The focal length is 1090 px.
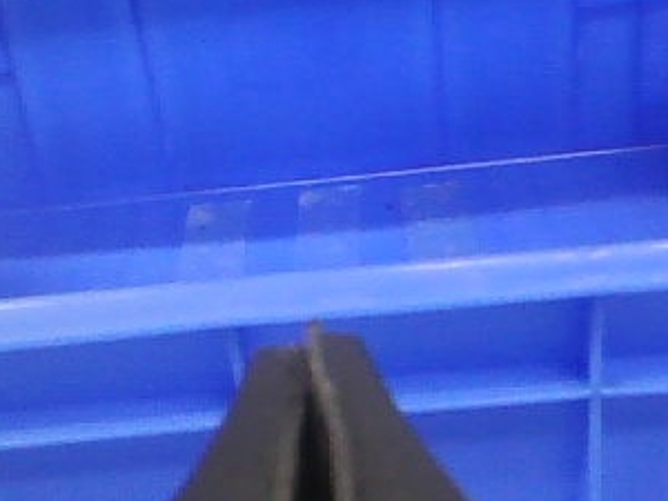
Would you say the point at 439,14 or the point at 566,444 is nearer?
the point at 566,444

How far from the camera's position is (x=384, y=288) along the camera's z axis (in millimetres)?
211

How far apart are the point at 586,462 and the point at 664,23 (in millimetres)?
330

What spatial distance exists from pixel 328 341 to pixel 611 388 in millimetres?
122

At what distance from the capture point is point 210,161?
0.543 m

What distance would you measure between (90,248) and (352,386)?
1.448ft

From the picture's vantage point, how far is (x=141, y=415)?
22.4cm

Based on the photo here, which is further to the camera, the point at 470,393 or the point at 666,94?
the point at 666,94

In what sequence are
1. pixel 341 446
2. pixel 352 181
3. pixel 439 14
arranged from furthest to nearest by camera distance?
pixel 352 181
pixel 439 14
pixel 341 446

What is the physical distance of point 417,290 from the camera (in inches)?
8.26

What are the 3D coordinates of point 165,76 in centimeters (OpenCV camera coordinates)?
(-8.1, -8.3, 51.7)

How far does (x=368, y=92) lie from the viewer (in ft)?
1.723

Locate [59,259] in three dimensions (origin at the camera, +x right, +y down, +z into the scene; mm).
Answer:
(-131, 4, 521)

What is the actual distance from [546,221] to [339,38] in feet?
0.418

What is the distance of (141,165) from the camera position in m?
0.543

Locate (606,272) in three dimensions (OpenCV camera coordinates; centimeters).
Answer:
(5.1, 0.4, 20.8)

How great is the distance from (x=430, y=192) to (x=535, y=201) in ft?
0.163

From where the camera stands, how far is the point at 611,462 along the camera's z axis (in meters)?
0.237

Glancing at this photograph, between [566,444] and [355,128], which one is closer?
[566,444]

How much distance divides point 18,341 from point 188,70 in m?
0.321

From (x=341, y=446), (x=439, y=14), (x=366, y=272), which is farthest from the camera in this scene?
(x=439, y=14)

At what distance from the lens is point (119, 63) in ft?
1.681

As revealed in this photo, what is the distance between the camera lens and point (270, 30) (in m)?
0.506
